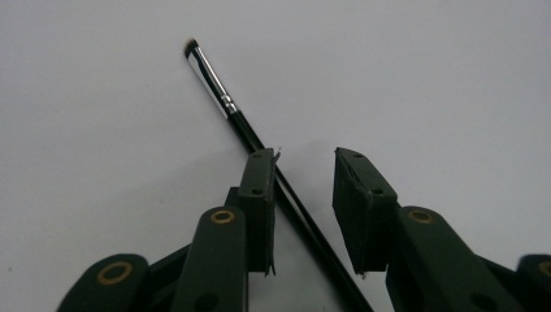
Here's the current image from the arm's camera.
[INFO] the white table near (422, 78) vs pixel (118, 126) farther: The white table near (422, 78).
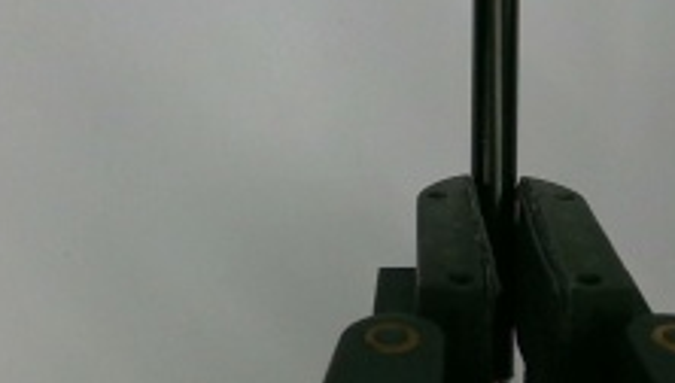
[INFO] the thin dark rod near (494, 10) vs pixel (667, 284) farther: Pixel (667, 284).
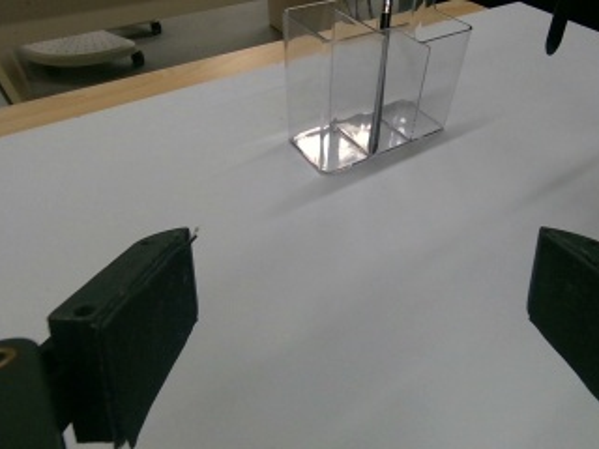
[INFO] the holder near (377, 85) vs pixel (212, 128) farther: Pixel (212, 128).
